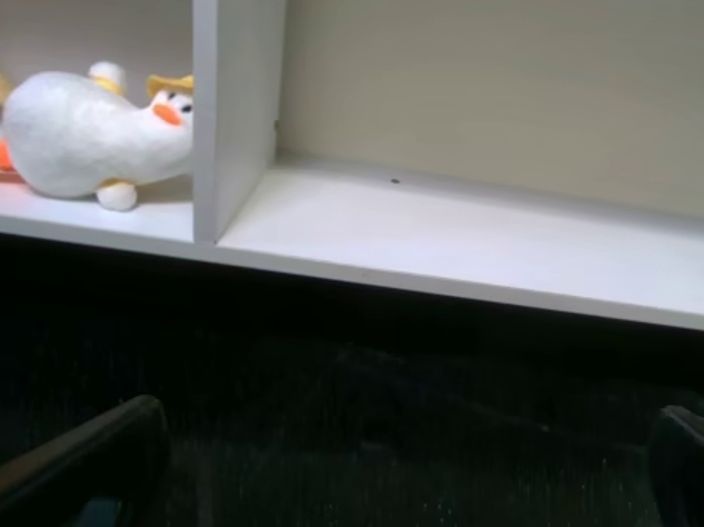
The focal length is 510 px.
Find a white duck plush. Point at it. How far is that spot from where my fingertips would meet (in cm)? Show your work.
Where the fingertips would meet: pixel (410, 409), depth ≈ 9.9 cm
White duck plush: pixel (97, 147), depth ≈ 30.5 cm
Ahead = object depth − fingertip depth = 30.5 − 9.9 = 20.6 cm
Right of the fingertips ≈ -18.9 cm
Down from the fingertips ≈ -9.6 cm
Straight-line distance = √(ahead² + right² + down²) = √(20.6² + (-18.9)² + (-9.6)²) = 29.6 cm
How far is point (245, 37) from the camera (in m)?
0.310
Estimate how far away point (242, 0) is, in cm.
29.5
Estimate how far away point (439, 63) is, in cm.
45.3
